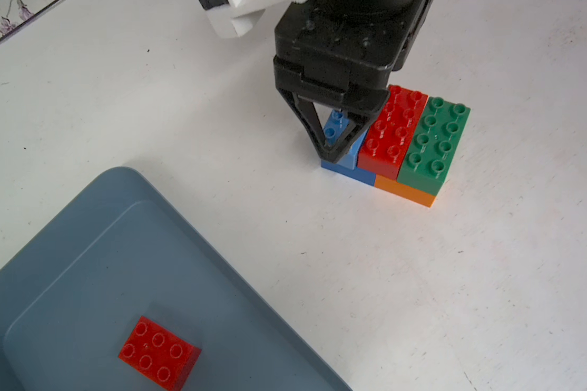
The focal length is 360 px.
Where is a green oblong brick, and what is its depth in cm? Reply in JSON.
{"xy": [430, 153], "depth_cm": 25.7}
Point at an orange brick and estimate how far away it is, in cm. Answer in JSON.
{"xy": [384, 184], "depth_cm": 28.6}
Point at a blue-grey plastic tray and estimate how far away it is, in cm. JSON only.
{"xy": [118, 261], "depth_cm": 30.7}
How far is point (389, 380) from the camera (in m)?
0.251
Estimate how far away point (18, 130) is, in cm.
37.3
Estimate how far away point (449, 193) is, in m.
0.287
